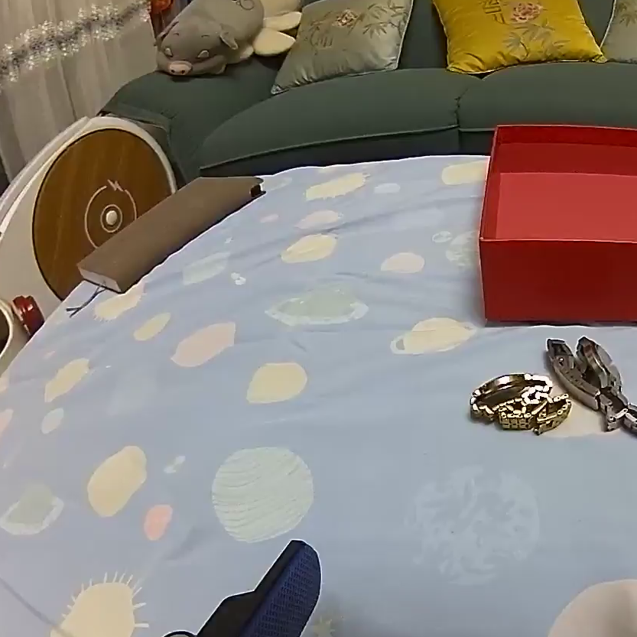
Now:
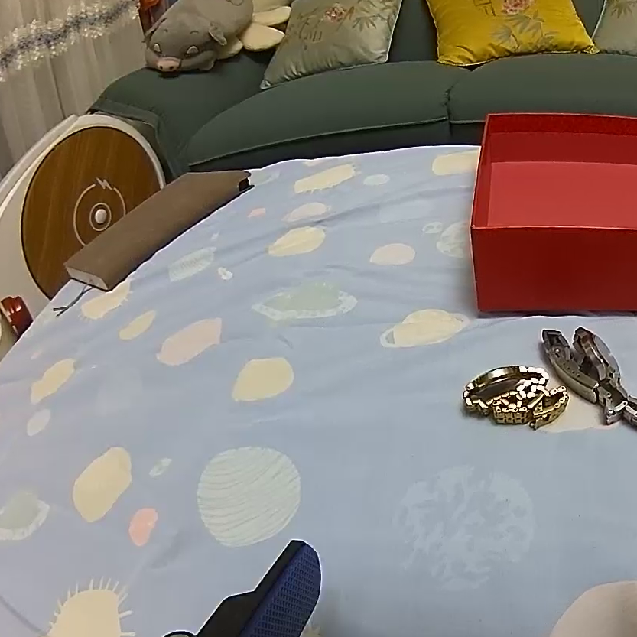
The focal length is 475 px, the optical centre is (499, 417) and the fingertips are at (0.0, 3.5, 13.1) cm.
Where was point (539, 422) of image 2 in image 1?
[543, 428]
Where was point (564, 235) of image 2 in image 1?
[571, 249]
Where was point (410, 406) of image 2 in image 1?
[419, 410]
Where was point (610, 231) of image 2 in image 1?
[615, 244]
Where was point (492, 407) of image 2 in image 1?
[497, 413]
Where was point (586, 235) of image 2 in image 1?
[592, 248]
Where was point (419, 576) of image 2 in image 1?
[428, 571]
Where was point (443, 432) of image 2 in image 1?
[451, 436]
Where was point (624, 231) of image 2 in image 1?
[628, 243]
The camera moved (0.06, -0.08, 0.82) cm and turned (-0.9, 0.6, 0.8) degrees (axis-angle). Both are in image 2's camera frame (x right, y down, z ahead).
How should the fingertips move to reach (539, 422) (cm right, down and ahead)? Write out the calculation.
In image 1: (543, 428)
Lens distortion: small
With the camera's turn undone = (543, 428) rotated by (0.9, -0.6, -0.8) degrees = (538, 420)
Parallax in y = 420 - 422 = -2 px, too small to triangulate
Estimated depth ≈ 19.3 cm
Right of the camera = (x - centre x) × depth / focal length = (539 - 499) × 19.3 / 475 = 1.6 cm
Down from the camera = (y - centre y) × depth / focal length = (422 - 417) × 19.3 / 475 = 0.2 cm
From the fingertips = (right, down, depth) - fingertips = (1.6, 0.2, 19.3) - (0.0, 3.5, 13.1) = (1.6, -3.3, 6.2) cm
Would closing now pinch that exact spot? no
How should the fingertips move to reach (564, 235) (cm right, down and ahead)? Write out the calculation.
In image 1: (571, 249)
Lens distortion: small
With the camera's turn undone = (571, 249) rotated by (0.9, -0.6, -0.8) degrees = (564, 240)
Parallax in y = 240 - 235 = 5 px, too small to triangulate
Estimated depth ≈ 20.5 cm
Right of the camera ≈ 3.0 cm
Down from the camera ≈ -8.3 cm
From the fingertips = (right, down, depth) - fingertips = (3.0, -8.3, 20.5) - (0.0, 3.5, 13.1) = (3.0, -11.8, 7.4) cm
Would closing now pinch that exact spot? no
